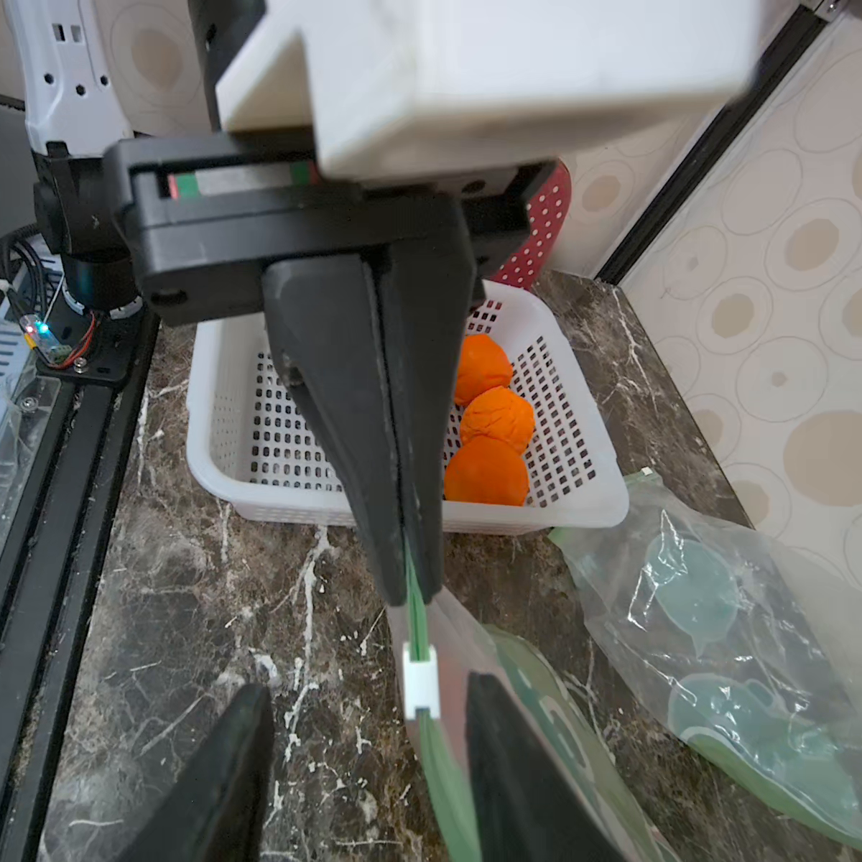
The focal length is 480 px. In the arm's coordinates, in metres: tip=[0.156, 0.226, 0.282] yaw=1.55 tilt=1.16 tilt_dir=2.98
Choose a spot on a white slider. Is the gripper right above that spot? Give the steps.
White slider: at (420, 681)
Where the gripper would land: (229, 795)
Gap right in the image: about 0.016 m
Gap up in the image: about 0.007 m
Image right, in the arm's axes = (cos(yaw), sin(yaw)) = (cos(1.55), sin(1.55)) = (0.021, 1.000)
Image up, in the arm's axes = (-sin(yaw), cos(yaw)) = (-1.000, 0.021)
Move = gap right * image right + gap up * image up = 0.016 * (0.021, 1.000) + 0.007 * (-1.000, 0.021) = (-0.007, 0.016) m
Target = tip + move = (0.156, 0.226) + (-0.007, 0.016) = (0.149, 0.242) m
Length of the move = sqrt((-0.007)^2 + 0.016^2) = 0.017 m
Lined up (within 0.02 m)? 0.017 < 0.02, so yes
